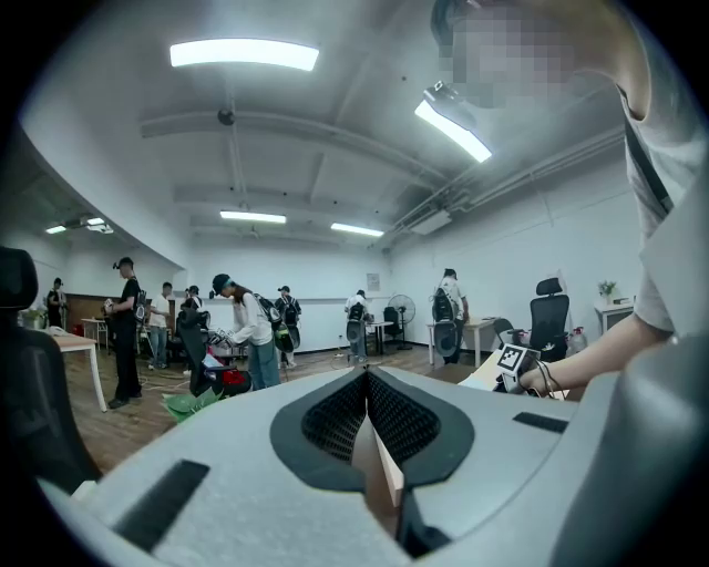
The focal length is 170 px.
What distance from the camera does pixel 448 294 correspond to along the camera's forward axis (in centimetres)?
228.2

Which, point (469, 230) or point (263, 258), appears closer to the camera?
point (469, 230)

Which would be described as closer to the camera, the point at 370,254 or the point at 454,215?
the point at 454,215

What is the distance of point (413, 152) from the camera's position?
92.32 inches

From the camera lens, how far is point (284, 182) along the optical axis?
107.45 inches

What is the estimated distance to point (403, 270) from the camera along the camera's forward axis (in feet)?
16.314

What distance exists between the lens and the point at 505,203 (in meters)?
2.353

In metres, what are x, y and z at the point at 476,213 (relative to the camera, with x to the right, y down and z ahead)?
(2.386, -1.486, 2.922)

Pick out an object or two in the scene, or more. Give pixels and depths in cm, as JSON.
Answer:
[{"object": "pale desk", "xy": [479, 327], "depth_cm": 210.7}]

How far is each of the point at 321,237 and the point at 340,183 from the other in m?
1.684

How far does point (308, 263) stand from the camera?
14.565 feet

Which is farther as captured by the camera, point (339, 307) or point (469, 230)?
point (339, 307)

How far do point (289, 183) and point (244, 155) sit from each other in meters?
0.971

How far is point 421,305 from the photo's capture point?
432.7cm

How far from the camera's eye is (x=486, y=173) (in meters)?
2.323

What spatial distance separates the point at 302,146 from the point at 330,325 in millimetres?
4000

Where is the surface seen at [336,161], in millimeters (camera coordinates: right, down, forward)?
(-429, -2098, 2448)

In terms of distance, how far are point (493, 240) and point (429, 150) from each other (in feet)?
6.652
